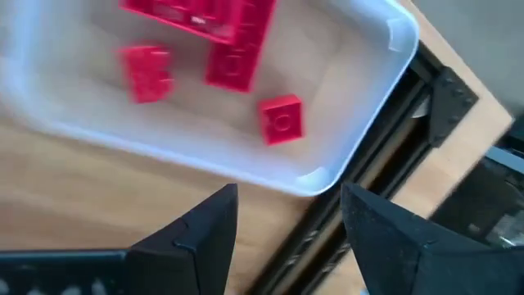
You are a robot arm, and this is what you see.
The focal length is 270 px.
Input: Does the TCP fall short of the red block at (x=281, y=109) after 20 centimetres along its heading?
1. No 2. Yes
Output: 1. No
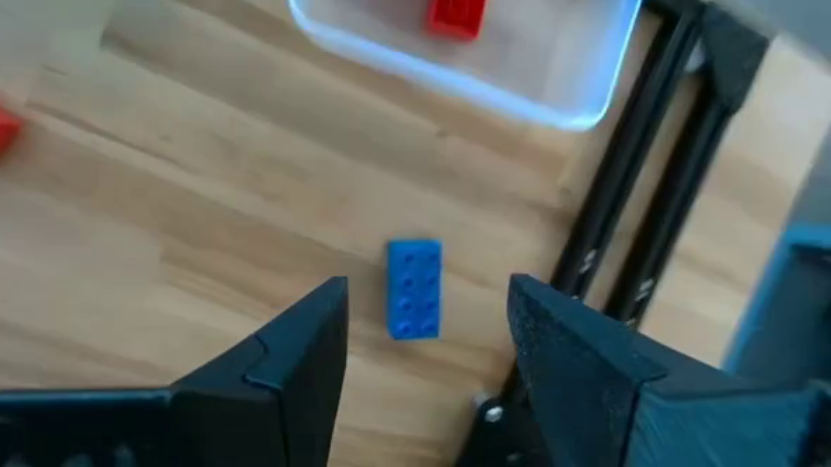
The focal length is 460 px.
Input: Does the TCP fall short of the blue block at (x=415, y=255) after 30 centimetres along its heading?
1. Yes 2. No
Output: 2. No
